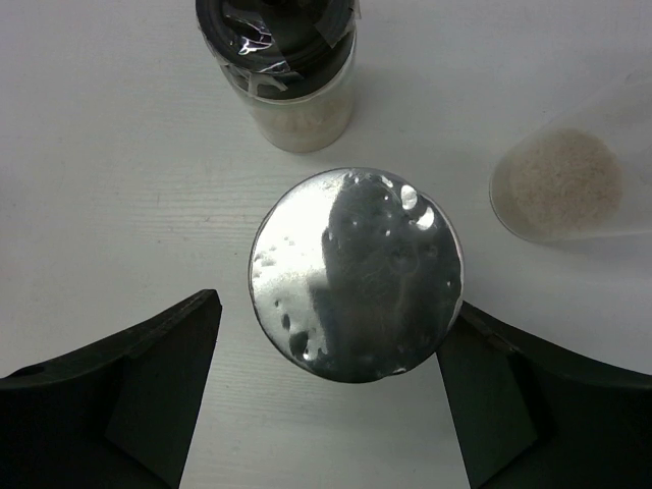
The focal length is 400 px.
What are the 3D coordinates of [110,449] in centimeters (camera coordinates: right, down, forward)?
(-4.2, 4.1, 7.8)

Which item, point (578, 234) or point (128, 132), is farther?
point (128, 132)

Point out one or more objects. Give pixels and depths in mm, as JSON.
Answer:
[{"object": "tabletop", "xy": [103, 153], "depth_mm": 263}, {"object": "black-lidded jar", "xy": [280, 61], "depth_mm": 149}]

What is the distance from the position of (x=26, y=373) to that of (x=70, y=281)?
0.707 feet

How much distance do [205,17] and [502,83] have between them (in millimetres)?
187

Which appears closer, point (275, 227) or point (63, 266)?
point (275, 227)

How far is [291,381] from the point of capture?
249 mm

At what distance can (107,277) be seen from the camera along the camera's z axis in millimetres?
259

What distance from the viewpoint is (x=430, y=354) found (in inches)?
4.03

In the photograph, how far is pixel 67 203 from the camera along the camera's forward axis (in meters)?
0.263

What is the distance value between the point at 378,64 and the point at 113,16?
0.593ft

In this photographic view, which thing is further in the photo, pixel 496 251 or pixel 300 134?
pixel 496 251

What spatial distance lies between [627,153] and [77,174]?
11.56 inches

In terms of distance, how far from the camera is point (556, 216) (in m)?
0.188

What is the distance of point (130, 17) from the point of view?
266mm

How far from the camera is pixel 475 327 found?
0.339ft

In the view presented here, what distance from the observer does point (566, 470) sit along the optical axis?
6.6cm

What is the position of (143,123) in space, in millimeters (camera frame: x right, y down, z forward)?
(-118, -78, 262)
